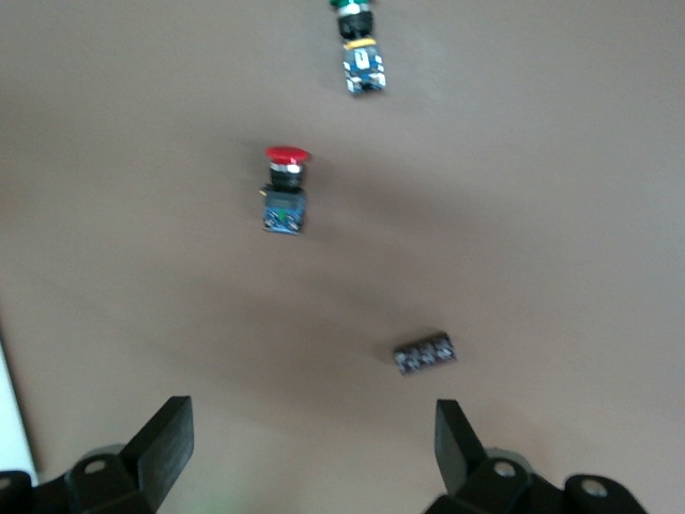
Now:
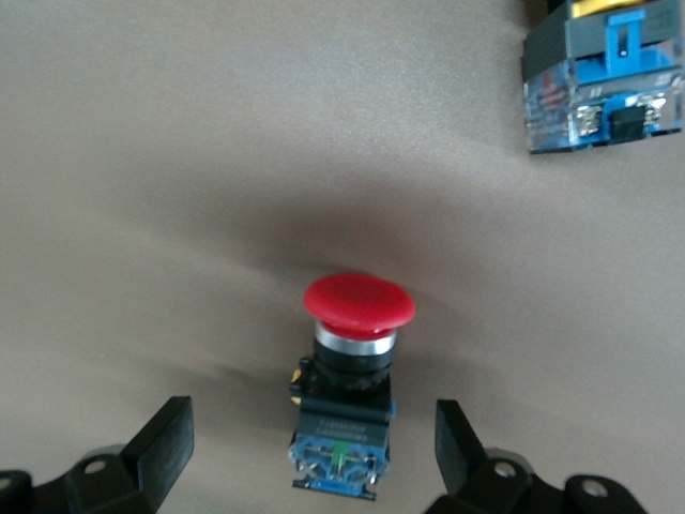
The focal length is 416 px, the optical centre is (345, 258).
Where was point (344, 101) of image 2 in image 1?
[279, 74]
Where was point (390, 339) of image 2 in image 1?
[299, 168]
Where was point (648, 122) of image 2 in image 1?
[374, 84]
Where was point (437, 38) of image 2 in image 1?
[313, 49]
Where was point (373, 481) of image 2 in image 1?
[295, 227]
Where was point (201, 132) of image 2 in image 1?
[222, 87]
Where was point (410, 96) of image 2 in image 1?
[304, 72]
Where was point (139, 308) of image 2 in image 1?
[197, 165]
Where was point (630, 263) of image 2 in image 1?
[396, 139]
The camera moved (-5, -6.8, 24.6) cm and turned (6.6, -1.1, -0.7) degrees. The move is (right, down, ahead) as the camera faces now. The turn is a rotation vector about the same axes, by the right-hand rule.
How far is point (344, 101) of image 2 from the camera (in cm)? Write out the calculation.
Match in image 1: (279, 74)
Lens distortion: small
Corrected for the turn = (279, 74) rotated by (-6.6, 1.1, 0.7) degrees = (292, 128)
Disparity in x = 292 - 344 = -52 px
Pixels from centre = 292 - 345 = -53 px
Depth = (focal length * move right - pixels from centre * move ahead) / disparity = (416 * (-5) - (-53) * 24.6) / (-52) = (-2080 - (-1303.8)) / (-52) = -776.2 / (-52) = 14.9 cm
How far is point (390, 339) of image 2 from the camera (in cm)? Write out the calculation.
Match in image 1: (299, 168)
Lens distortion: small
Corrected for the turn = (299, 168) rotated by (-6.6, 1.1, 0.7) degrees = (309, 217)
Disparity in y = 217 - 339 = -122 px
Pixels from centre = 217 - 258 = -41 px
Depth = (focal length * move down - pixels from centre * move ahead) / disparity = (416 * (-6.8) - (-41) * 24.6) / (-122) = (-2828.8 - (-1008.6)) / (-122) = -1820.2 / (-122) = 14.9 cm
